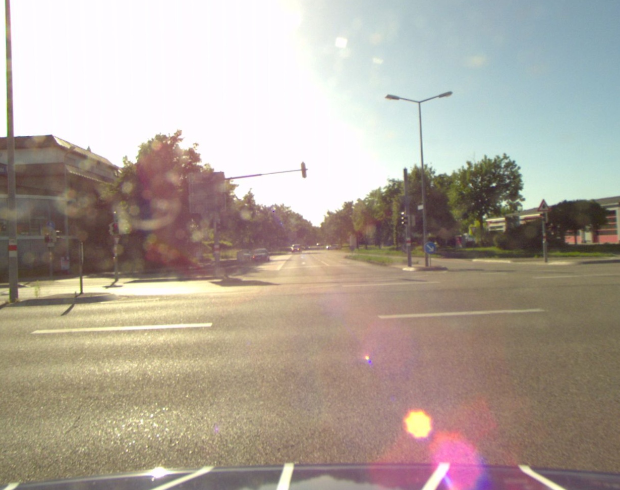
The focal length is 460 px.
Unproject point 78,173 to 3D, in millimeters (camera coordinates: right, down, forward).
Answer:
(-20832, -6375, 40092)

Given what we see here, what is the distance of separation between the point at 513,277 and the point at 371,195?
58.1 meters

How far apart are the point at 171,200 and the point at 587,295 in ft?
112

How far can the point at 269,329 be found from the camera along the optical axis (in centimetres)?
804

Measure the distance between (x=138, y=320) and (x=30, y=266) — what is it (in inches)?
1263

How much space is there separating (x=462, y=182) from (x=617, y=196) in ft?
69.3

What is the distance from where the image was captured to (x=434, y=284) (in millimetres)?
15415

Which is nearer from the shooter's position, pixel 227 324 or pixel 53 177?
pixel 227 324

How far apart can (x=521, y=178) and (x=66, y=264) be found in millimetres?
46803

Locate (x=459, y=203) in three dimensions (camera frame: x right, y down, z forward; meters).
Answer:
(16.66, -4.66, 52.35)

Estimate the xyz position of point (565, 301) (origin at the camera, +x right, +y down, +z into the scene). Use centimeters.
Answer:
(561, 122, 1043)

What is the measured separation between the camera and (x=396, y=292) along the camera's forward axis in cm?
1287

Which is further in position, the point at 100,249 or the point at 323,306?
the point at 100,249

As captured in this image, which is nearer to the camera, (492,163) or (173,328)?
(173,328)

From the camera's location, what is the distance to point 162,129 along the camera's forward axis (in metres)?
41.9

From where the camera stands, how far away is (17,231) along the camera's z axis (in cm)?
3471

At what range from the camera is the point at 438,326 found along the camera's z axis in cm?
822

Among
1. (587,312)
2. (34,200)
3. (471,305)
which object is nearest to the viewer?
(587,312)

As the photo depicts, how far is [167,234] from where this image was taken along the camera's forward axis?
40.0 metres

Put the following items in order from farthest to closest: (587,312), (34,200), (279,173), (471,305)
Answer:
(34,200)
(279,173)
(471,305)
(587,312)

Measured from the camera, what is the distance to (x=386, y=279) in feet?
60.9

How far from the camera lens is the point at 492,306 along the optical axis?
1007cm

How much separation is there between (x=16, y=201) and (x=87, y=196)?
7.75 m
